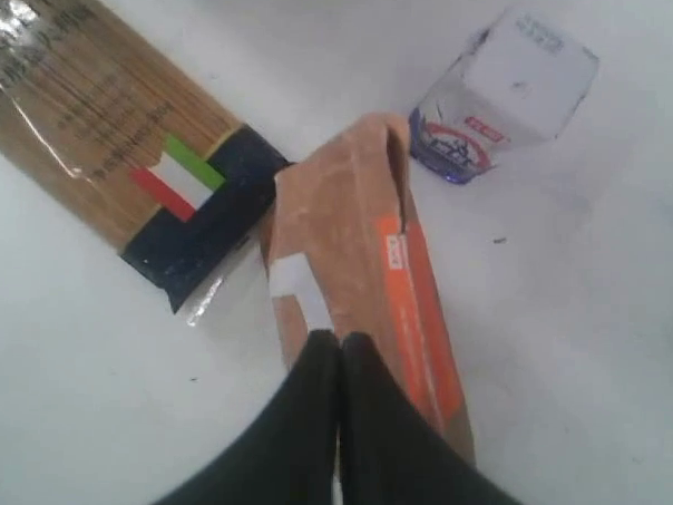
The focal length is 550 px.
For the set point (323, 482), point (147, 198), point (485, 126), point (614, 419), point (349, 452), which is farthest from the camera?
point (614, 419)

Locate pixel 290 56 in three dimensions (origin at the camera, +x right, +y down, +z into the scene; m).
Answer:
(-0.026, -0.111, 0.307)

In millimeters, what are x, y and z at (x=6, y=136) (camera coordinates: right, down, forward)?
(-162, -57, 271)

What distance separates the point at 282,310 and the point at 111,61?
0.531ft

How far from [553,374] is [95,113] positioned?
0.276 m

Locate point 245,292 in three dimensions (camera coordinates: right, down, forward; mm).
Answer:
(-48, 21, 294)

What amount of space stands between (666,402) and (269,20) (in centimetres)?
31.0

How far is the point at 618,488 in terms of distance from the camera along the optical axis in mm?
307

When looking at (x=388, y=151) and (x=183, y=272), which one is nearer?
(x=388, y=151)

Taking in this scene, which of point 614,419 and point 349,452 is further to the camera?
point 614,419

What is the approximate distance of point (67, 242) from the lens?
0.286 m

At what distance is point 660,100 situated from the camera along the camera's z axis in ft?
1.072

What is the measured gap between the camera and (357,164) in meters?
0.144

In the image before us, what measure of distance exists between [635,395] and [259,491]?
0.308 m

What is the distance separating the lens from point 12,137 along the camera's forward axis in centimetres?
27.0

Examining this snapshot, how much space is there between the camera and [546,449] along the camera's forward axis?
0.999 feet

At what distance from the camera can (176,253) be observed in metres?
0.273

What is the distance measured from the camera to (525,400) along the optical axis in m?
0.305

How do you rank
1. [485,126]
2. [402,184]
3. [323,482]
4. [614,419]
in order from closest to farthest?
[323,482], [402,184], [485,126], [614,419]

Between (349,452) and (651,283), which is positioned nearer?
(349,452)

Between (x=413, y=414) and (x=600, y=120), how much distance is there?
0.966ft

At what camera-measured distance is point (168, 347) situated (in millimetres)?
288

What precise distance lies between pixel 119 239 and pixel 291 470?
0.759ft
